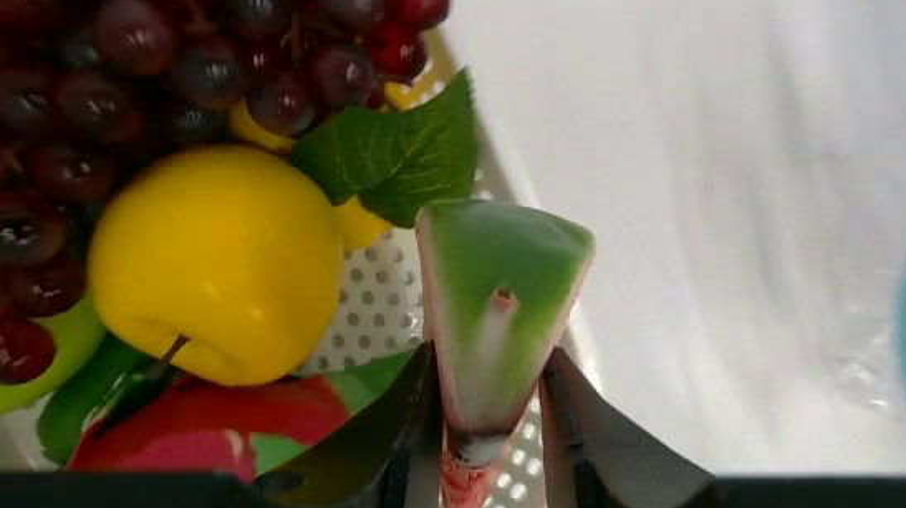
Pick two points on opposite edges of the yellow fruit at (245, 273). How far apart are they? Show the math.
Physical size ≈ 7.5 cm
Edges: (113, 200), (330, 321)
Size in the image = √((330 - 113)² + (321 - 200)²) = 248 px
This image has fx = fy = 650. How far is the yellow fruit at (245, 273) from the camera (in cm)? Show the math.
Depth = focal length · physical size / size in the image = 650 · 7.5 / 248 = 19.7 cm
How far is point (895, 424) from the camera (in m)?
0.431
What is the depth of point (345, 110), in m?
0.197
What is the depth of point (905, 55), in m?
0.443
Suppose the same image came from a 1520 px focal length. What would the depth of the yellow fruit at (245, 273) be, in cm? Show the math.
Depth = focal length · physical size / size in the image = 1520 · 7.5 / 248 = 46.0 cm
